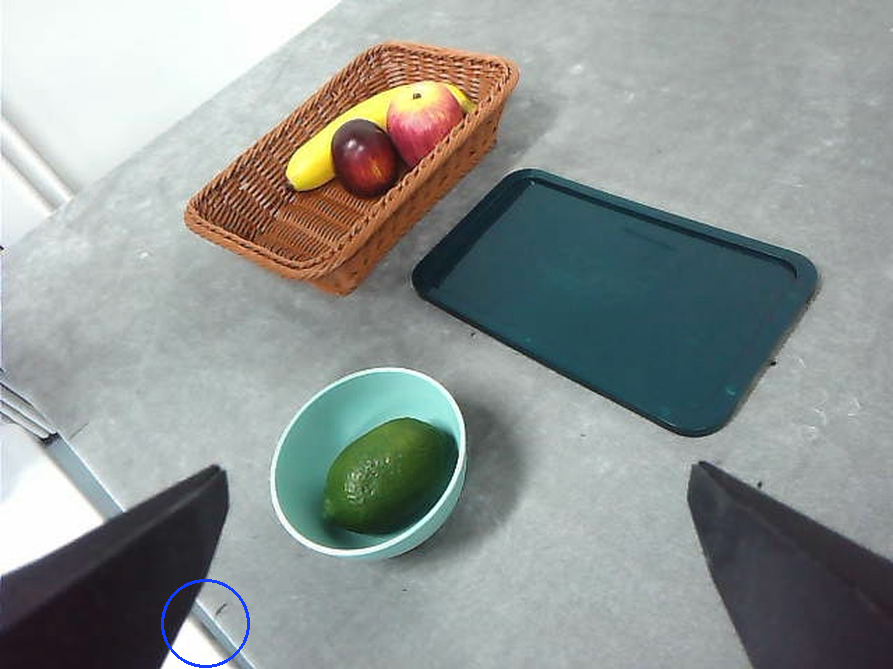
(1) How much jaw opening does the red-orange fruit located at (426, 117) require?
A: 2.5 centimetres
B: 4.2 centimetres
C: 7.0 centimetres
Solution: C
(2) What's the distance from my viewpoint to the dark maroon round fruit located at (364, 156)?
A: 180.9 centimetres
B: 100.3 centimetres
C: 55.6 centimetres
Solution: C
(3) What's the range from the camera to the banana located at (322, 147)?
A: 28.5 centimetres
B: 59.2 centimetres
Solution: B
